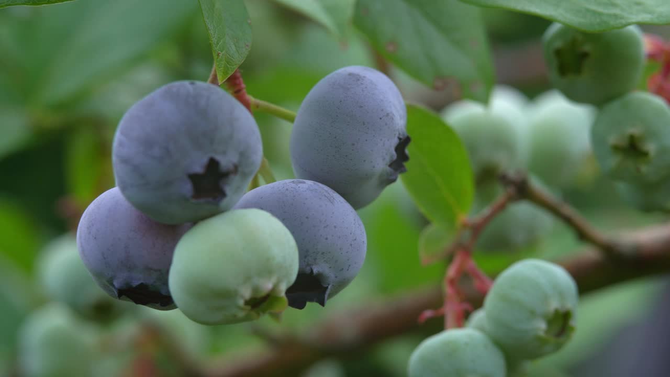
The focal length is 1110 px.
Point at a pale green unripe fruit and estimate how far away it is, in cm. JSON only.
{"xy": [234, 267], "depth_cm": 10.0}
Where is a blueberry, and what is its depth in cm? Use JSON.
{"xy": [186, 152], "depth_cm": 10.0}
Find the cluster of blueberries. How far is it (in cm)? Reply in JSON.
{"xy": [229, 224], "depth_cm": 10.1}
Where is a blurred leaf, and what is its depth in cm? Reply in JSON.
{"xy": [437, 167], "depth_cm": 14.7}
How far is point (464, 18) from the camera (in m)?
0.14
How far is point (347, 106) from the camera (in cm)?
11.0
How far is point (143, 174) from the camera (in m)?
0.10
